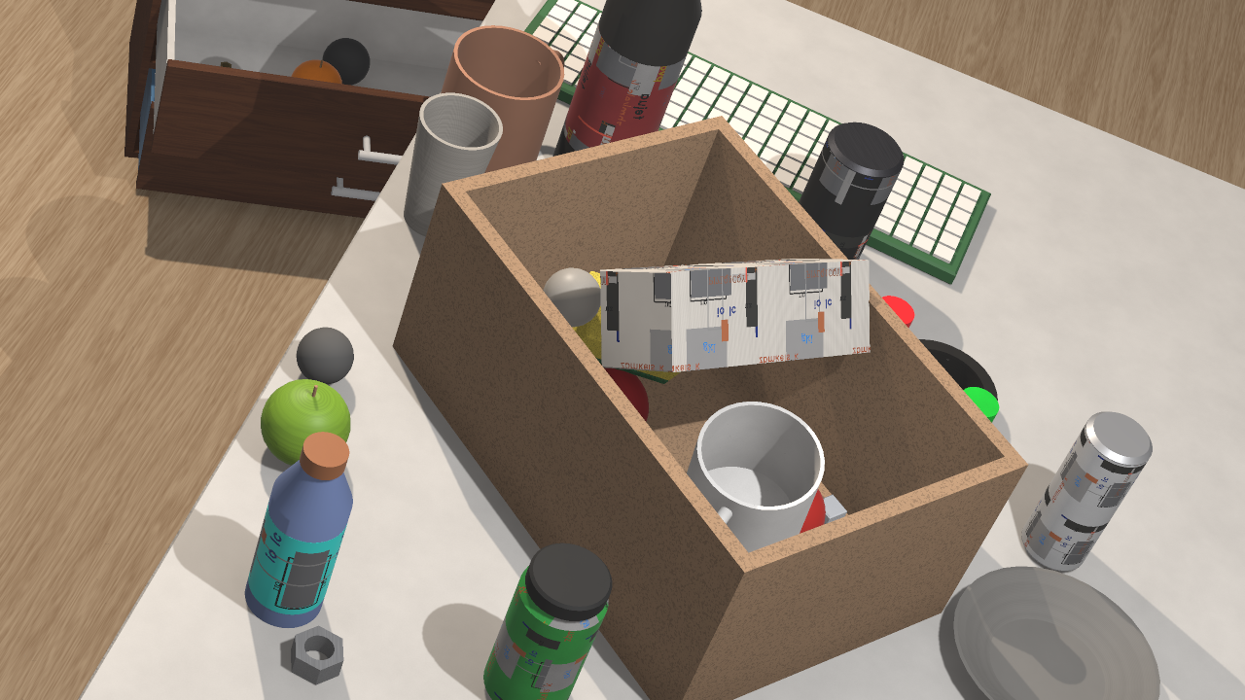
From this vantage point, how far off is the ball @ (574, 295)?
[a] 1.76 m [b] 8.29 m [c] 3.82 m
a
Depth to the cup @ (447, 151), please.
[a] 1.90 m [b] 1.03 m
a
Guess how far the bottle @ (301, 535) is from the lens.
[a] 1.59 m [b] 3.18 m
a
What is the distance between the nut @ (320, 645) and the cup @ (447, 151), measured point to point?
[a] 0.43 m [b] 0.22 m
a
